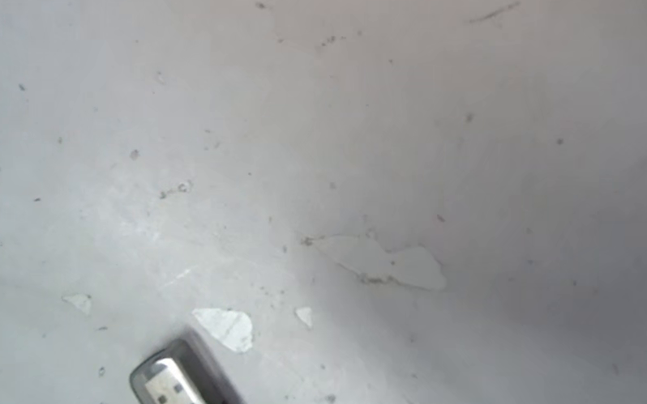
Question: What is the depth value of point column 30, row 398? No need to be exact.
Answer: roughly 7 inches

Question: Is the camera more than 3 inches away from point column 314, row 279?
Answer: yes

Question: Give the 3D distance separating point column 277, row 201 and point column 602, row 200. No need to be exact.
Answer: roughly 3 inches

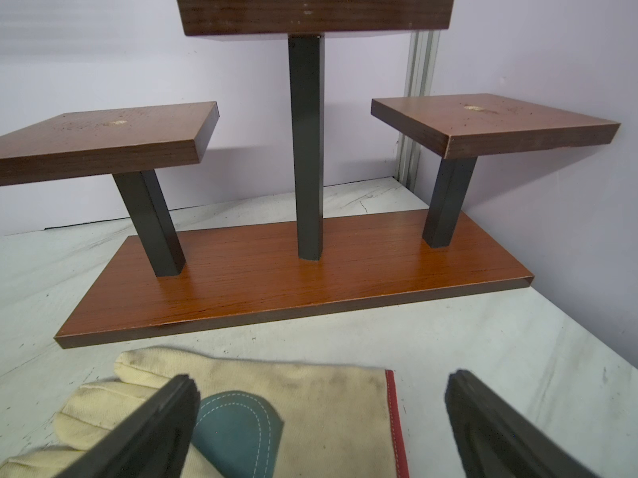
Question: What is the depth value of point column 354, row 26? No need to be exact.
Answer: roughly 6 inches

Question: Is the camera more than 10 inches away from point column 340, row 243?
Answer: yes

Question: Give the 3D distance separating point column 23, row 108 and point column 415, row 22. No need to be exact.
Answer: roughly 18 inches

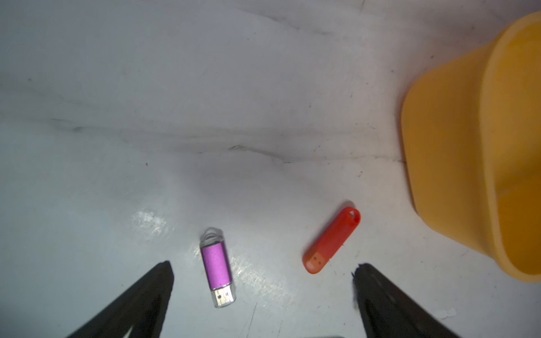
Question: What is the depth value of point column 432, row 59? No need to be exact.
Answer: roughly 7 inches

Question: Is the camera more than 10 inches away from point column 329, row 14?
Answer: no

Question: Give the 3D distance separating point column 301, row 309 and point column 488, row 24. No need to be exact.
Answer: roughly 12 inches

